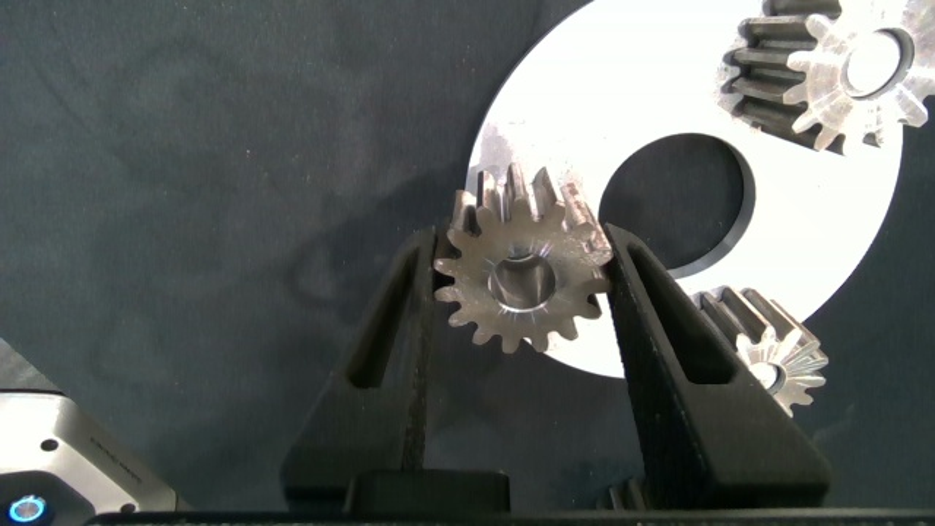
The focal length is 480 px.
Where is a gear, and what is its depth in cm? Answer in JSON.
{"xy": [522, 278], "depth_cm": 11.3}
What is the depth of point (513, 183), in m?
0.109
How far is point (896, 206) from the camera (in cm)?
15.9
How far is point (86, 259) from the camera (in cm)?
17.3
